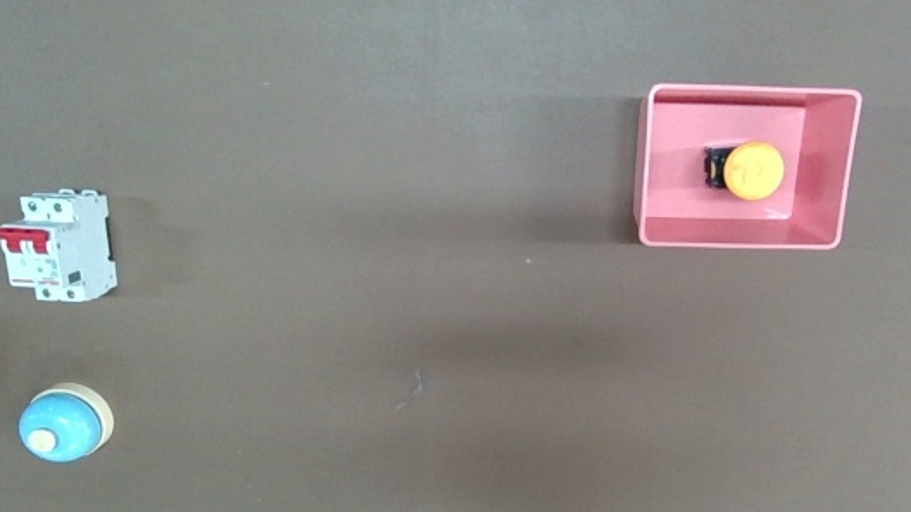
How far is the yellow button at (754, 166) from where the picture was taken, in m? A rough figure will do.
~0.45 m
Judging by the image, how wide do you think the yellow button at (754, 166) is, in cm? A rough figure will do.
~4 cm
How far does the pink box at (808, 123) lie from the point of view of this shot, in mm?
~510 mm
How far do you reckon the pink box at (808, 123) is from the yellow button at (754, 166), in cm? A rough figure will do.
~10 cm
